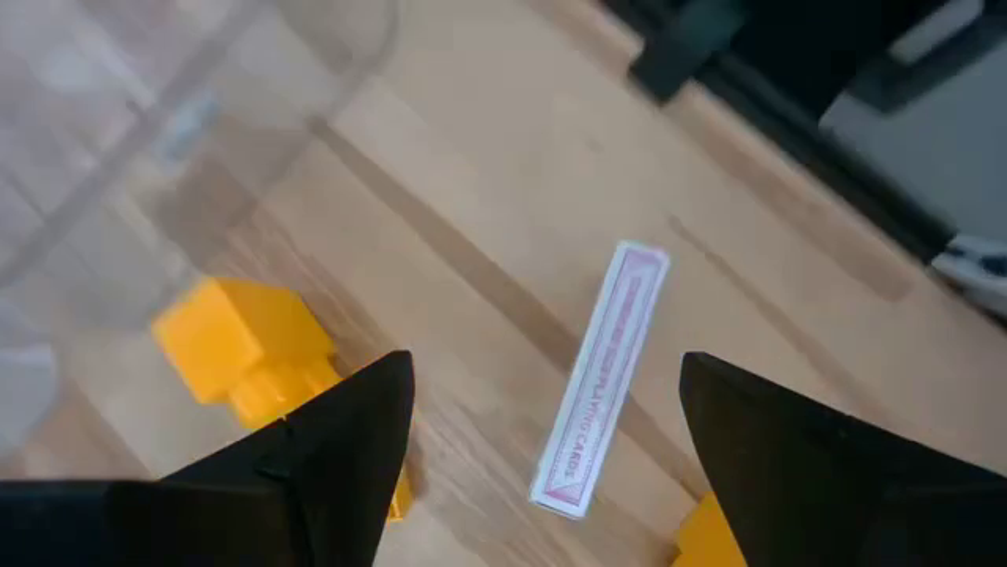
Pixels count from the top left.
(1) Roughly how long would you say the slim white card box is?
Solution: Roughly 5.0 inches.
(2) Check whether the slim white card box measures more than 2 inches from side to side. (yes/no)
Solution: No.
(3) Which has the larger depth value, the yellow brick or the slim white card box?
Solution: The slim white card box.
